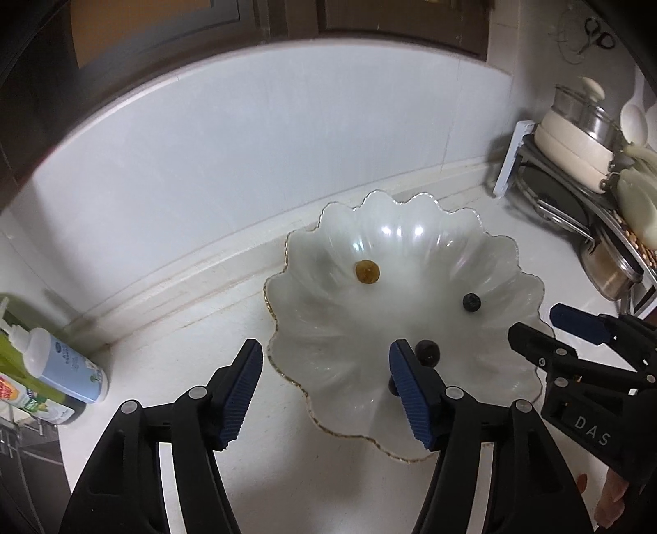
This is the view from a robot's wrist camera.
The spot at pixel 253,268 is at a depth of 0.30 metres.
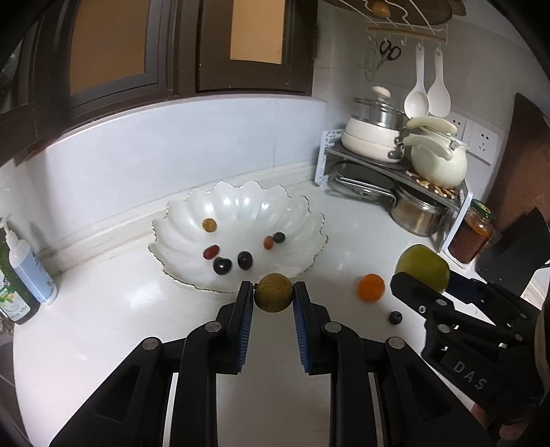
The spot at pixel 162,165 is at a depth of 0.36 metres.
